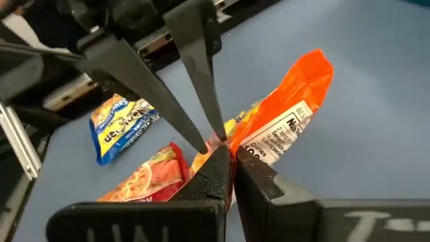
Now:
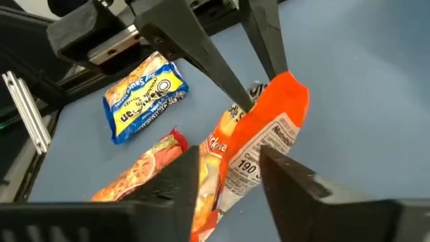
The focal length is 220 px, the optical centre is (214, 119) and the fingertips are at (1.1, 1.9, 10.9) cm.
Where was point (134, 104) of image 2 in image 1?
[117, 124]
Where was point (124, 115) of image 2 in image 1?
[108, 136]
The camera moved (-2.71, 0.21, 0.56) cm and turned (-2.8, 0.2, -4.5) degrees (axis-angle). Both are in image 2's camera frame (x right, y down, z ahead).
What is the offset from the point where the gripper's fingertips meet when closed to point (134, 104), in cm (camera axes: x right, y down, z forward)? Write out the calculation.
Same point in image 1: (117, 124)
Lens distortion: small
With the camera's turn undone = (117, 124) rotated by (2.8, -0.2, 4.5) degrees = (116, 106)
Parallax in x = 116 - 134 = -18 px
Pixels from centre = 116 - 214 = -98 px
Depth = (focal length * move right - pixels from centre * move ahead) / parallax = (220 * (-2.71) - (-98) * 0.56) / (-18) = (-596.2 - (-54.88)) / (-18) = -541.32 / (-18) = 30.1 cm
Right of the camera: about -11.1 cm
Down from the camera: about -2.1 cm
From the fingertips = (right, down, depth) - fingertips = (-11.1, -2.1, 30.1) - (1.1, 1.9, 10.9) = (-12.2, -4.0, 19.2) cm
Would the fingertips close on that exact spot? no
